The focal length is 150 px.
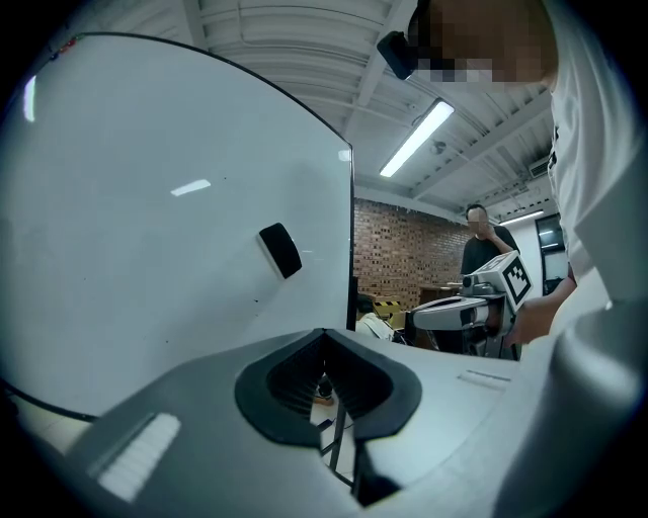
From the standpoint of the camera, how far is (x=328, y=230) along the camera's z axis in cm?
47.4

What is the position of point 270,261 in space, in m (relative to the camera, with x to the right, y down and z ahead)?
(-0.120, 0.009, 0.328)

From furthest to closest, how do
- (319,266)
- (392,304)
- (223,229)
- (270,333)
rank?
(392,304)
(319,266)
(270,333)
(223,229)

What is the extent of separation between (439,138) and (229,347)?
2.556 metres

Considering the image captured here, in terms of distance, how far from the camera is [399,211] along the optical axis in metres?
2.777

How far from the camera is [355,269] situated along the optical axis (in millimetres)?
2525

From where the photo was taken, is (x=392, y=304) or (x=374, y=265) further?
(x=374, y=265)

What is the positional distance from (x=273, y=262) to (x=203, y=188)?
211 mm

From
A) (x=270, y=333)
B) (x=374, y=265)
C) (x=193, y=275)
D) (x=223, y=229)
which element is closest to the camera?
(x=193, y=275)

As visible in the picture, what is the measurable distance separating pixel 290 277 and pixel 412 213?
3.264 meters

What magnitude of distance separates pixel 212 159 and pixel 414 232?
3.317 m

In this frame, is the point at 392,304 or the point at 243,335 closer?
the point at 243,335

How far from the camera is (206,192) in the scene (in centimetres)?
23.4

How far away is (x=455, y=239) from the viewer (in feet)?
10.145

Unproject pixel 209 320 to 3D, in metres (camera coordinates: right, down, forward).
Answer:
(-0.210, 0.114, 0.227)

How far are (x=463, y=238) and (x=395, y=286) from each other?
2.561 metres

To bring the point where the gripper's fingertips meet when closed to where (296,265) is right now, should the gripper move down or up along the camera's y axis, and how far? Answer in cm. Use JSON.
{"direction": "up", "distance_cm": 3.3}

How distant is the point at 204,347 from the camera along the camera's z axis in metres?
0.213

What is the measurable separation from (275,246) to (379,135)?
7.332 ft

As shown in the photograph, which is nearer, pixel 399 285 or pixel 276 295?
pixel 276 295

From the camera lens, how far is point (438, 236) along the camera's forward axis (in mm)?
2979

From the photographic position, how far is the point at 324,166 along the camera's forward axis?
0.480 metres

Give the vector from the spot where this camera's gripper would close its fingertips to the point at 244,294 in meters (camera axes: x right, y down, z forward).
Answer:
(-0.169, 0.021, 0.170)

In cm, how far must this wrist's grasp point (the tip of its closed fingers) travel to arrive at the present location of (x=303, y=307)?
29.3

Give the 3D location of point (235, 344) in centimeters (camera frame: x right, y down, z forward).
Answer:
(-17.9, 17.4, 25.5)

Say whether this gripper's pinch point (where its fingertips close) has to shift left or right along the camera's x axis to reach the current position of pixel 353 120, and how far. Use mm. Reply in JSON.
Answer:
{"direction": "right", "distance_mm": 347}

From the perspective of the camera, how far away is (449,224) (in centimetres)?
307.9
